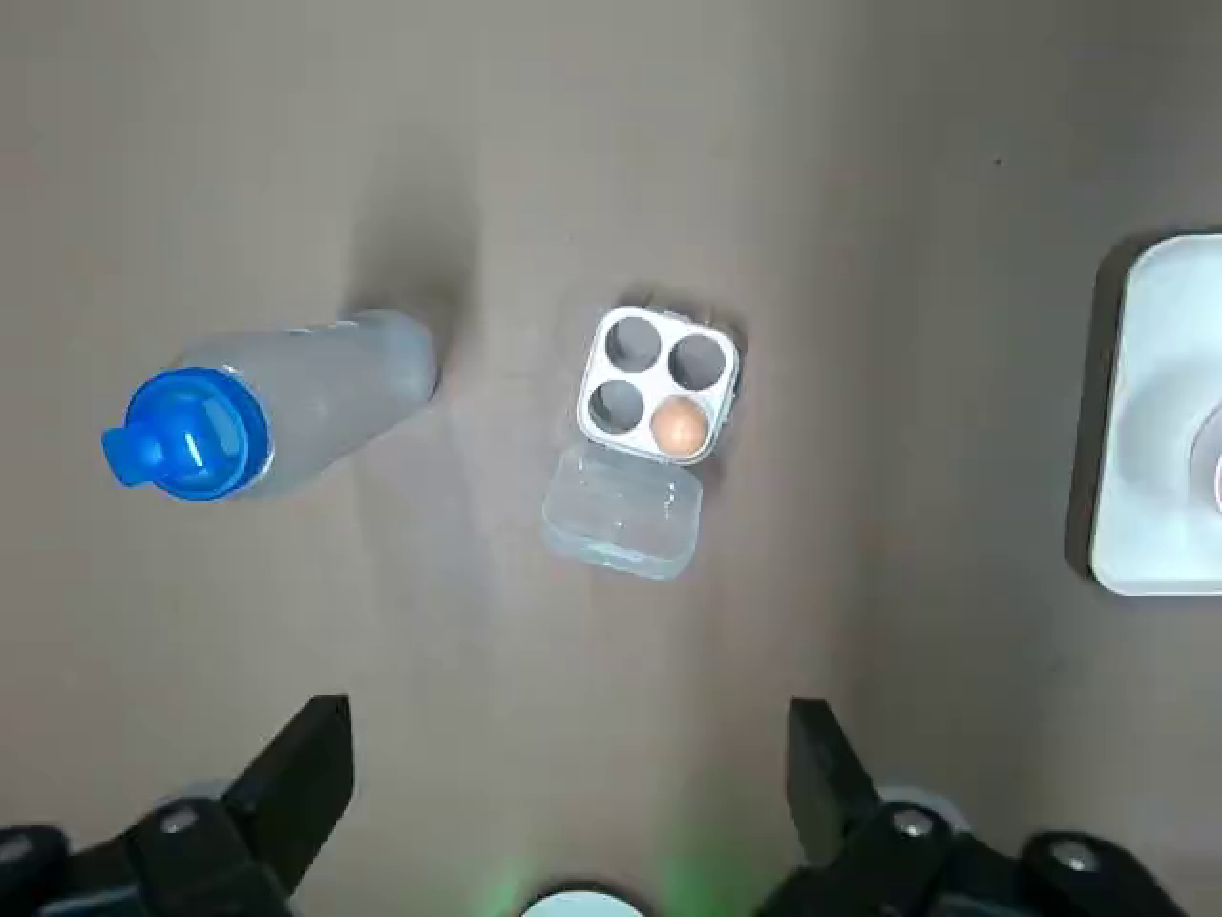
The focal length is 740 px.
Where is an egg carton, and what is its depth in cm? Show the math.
Location: (652, 358)
Edges: (587, 367), (729, 403)
Size in pixels = √((729 - 587)² + (403 - 367)²) = 146 px
Actual size ≈ 10.5 cm
Distance = focal length × actual size / size in pixels = 740 × 10.5 / 146 = 53.2 cm
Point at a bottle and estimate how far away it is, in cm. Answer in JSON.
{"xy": [252, 411], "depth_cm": 34.8}
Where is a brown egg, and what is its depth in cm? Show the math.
Location: (680, 425)
Edges: (679, 398), (679, 457)
Size in pixels = 457 - 398 = 59 px
Actual size ≈ 4.2 cm
Distance = focal length × actual size / size in pixels = 740 × 4.2 / 59 = 52.7 cm
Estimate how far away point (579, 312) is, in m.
0.553
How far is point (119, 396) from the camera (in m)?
0.595
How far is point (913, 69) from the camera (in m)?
0.494
